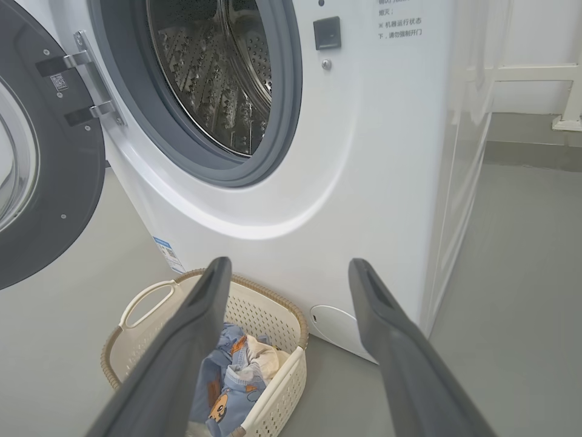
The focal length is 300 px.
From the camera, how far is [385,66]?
7.91 inches

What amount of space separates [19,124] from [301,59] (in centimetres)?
39.1

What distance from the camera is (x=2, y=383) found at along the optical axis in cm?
52.7

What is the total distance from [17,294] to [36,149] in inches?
23.69

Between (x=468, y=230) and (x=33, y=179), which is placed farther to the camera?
(x=468, y=230)

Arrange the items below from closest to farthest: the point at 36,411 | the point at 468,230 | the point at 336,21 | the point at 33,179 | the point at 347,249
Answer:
the point at 336,21 < the point at 347,249 < the point at 33,179 < the point at 36,411 < the point at 468,230

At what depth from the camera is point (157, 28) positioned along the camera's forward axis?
0.424 m

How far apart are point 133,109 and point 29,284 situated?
2.276ft

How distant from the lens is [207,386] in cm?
41.2

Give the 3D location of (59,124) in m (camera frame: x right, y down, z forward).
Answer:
(-0.329, -0.134, 0.402)

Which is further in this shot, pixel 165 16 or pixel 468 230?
pixel 468 230

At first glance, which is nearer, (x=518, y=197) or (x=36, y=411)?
(x=36, y=411)

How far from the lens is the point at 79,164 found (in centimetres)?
43.7

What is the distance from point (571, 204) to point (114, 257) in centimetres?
114.4

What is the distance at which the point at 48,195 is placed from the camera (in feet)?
1.393

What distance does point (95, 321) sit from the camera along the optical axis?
622 millimetres

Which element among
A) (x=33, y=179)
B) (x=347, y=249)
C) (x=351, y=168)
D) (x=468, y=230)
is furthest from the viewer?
(x=468, y=230)

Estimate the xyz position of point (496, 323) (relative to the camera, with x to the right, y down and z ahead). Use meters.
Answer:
(0.329, 0.169, 0.479)

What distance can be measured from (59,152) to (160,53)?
0.211 meters

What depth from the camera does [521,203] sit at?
697 mm

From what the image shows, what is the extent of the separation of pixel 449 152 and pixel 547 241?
547 millimetres

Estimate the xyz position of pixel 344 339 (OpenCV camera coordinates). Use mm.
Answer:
(79, 180, 443)

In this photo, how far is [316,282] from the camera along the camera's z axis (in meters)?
0.396
